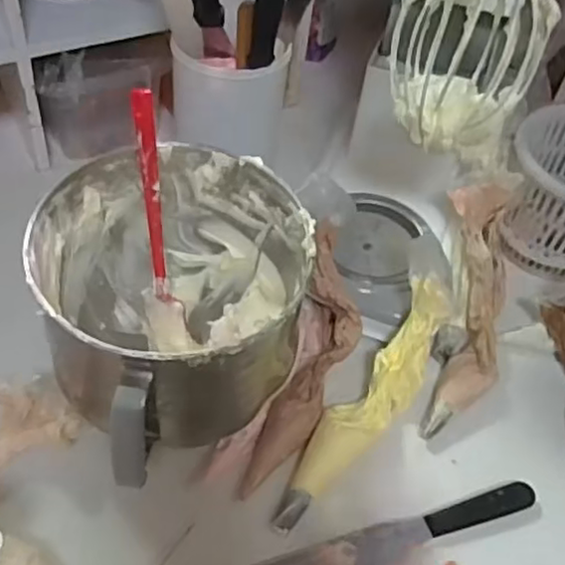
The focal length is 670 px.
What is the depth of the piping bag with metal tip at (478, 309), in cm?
71.9
